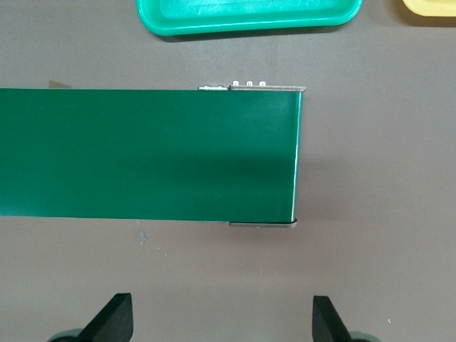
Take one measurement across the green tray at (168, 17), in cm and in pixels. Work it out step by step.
Physical span ~ 23.8 cm
Edge pixels: (140, 17), (351, 17)
Span in pixels = 351 - 140 = 211 px
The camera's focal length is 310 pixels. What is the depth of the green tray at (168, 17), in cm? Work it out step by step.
Depth = focal length * physical span / span in pixels = 310 * 23.8 / 211 = 35.0 cm
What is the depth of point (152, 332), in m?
0.51
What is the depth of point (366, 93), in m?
0.39
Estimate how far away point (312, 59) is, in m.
0.38
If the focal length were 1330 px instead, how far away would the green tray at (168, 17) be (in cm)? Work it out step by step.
Depth = focal length * physical span / span in pixels = 1330 * 23.8 / 211 = 150.0 cm
